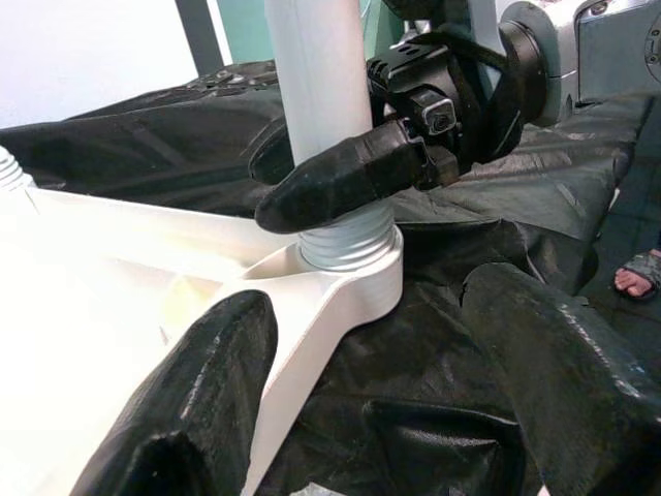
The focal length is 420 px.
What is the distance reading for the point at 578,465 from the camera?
0.063m

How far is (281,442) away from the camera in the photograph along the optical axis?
0.170 metres

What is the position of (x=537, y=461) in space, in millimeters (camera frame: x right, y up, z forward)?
(37, -38, 74)

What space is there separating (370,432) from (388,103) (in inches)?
5.45

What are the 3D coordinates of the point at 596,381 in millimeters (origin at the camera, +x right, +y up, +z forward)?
(39, -20, 61)

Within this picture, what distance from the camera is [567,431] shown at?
0.214 ft

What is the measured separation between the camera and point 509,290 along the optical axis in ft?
0.281

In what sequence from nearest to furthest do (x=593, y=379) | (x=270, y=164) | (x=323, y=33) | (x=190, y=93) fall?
1. (x=593, y=379)
2. (x=323, y=33)
3. (x=270, y=164)
4. (x=190, y=93)

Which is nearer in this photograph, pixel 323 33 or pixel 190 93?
pixel 323 33

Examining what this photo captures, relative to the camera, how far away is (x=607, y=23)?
0.172m

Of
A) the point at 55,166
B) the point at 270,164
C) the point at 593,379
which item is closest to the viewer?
the point at 593,379

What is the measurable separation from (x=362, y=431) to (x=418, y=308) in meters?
0.071

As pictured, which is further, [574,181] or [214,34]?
[214,34]

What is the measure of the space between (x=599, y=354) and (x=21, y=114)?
68.9 centimetres

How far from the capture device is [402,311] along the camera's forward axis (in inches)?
8.56

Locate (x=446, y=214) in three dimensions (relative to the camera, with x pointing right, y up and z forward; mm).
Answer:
(73, 21, 269)

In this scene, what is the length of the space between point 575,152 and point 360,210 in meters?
0.226

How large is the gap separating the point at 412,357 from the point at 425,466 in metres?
0.046

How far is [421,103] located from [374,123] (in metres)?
0.028

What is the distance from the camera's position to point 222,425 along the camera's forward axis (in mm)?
65

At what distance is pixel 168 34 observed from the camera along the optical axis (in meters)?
0.703

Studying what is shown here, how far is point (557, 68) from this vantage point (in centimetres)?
18.1

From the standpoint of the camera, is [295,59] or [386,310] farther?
[386,310]
